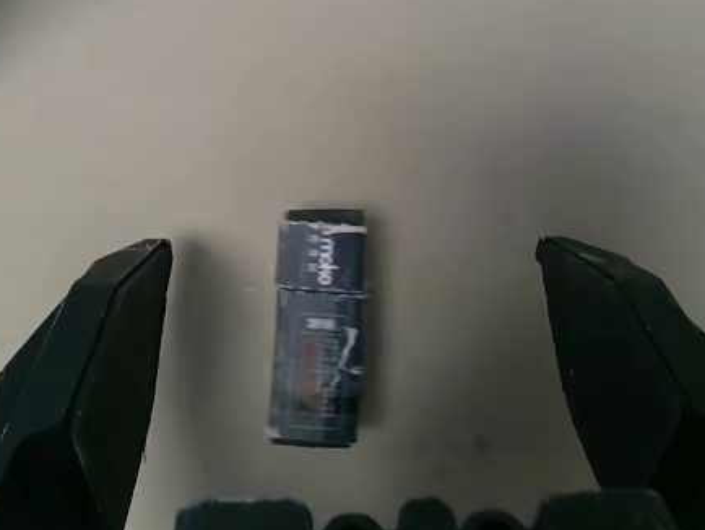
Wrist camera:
Question: distance from camera to the spot at <408, 13>, in centimetres? Number only.
Answer: 12.2

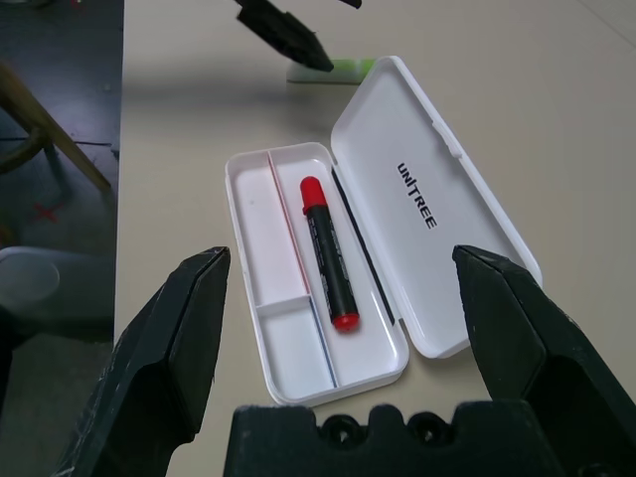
Question: distance from camera to the spot at <581, 134>, in centimetres? Number only.
Answer: 35.2

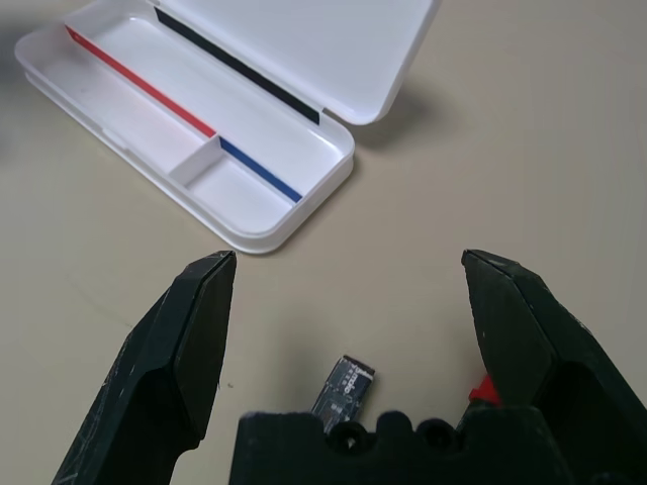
Question: distance from camera to the spot at <632, 363>, in centimetres? Number only.
Answer: 16.7

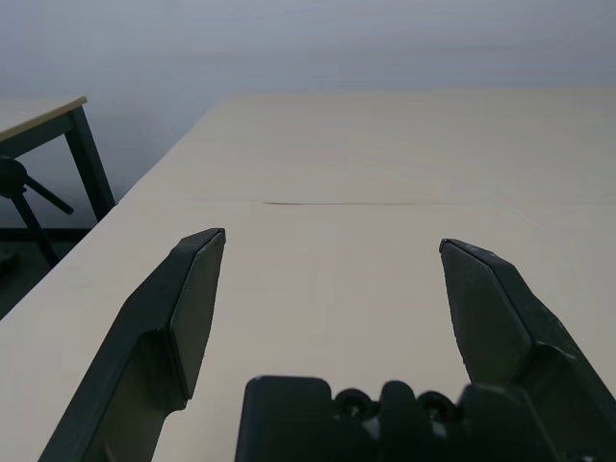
Question: distance from camera to the spot at <64, 167>, in centimetres? Number only.
Answer: 144.0

